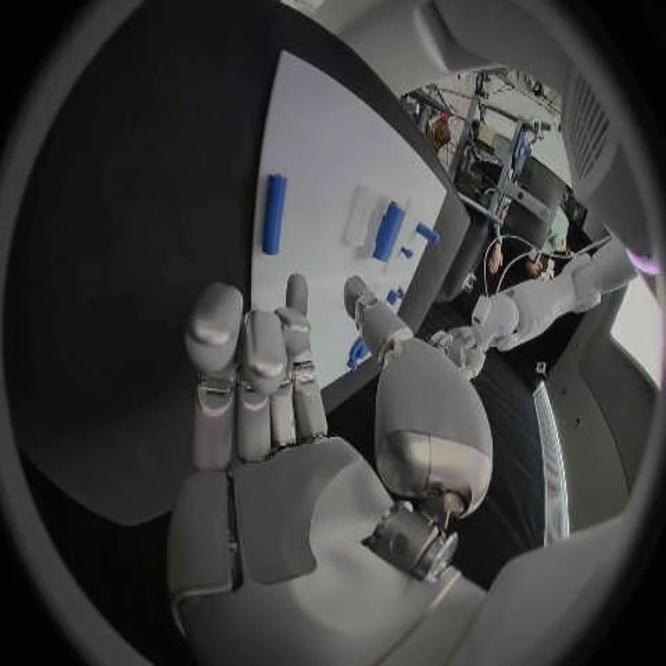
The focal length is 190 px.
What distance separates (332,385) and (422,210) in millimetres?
359

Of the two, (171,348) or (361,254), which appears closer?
(171,348)

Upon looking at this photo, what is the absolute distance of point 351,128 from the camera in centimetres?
13.3

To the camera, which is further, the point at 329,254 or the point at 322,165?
the point at 329,254

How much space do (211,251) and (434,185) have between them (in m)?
0.361

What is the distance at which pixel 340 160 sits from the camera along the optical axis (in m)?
0.147

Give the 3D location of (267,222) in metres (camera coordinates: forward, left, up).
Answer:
(0.128, 0.046, 0.067)

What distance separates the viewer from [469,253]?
43.76 inches

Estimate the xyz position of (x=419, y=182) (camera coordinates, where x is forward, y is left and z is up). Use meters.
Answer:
(0.235, -0.144, 0.188)

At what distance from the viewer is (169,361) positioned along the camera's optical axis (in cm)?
14.3

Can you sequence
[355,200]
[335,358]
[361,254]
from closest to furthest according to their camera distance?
[355,200]
[361,254]
[335,358]

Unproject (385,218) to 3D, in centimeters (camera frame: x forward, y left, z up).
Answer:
(20.7, -7.0, 11.2)

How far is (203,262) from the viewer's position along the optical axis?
4.98 inches

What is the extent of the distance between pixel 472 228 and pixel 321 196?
1.442 meters

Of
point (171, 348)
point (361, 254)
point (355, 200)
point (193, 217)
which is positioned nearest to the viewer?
point (193, 217)

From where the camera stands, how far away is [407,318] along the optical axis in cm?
56.3

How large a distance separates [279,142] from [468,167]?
4.880 feet

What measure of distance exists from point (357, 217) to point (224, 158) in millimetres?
147

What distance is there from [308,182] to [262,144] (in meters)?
0.050

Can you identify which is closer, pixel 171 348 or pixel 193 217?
pixel 193 217

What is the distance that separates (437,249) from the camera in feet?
1.454

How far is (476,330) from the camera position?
38.0cm

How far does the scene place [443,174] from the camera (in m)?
0.271
